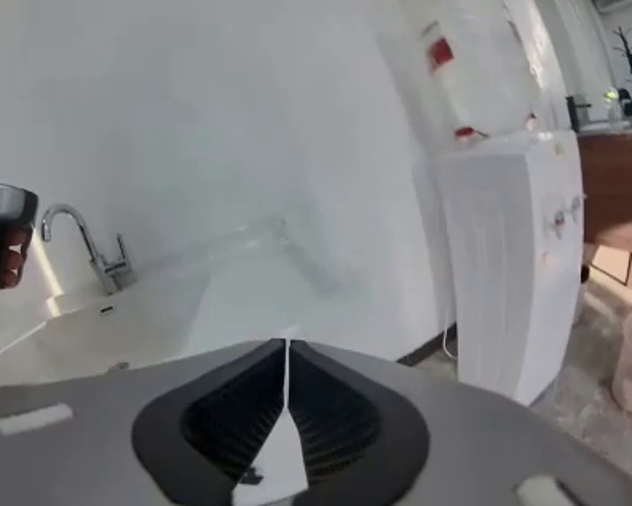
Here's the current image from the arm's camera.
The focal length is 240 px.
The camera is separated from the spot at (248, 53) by 53.9 cm.
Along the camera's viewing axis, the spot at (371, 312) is 86.4 cm out.
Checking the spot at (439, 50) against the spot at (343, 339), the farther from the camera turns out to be the spot at (343, 339).
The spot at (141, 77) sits 46.4 cm from the camera.
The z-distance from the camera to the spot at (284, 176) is 66.1 cm.
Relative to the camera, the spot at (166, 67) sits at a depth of 48.0 cm.
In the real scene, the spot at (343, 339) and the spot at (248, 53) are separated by 98.4 cm, point to point.
